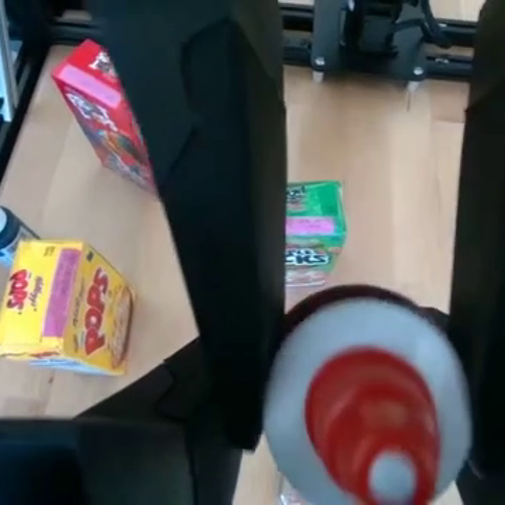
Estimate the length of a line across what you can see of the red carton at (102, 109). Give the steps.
Actual span ≈ 12.8 cm
Edge pixels: (73, 51), (140, 186)
Apparent span = √((140 - 73)² + (186 - 51)²) = 151 px
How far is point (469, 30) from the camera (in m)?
0.519
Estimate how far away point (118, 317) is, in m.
0.356
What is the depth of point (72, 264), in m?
0.277
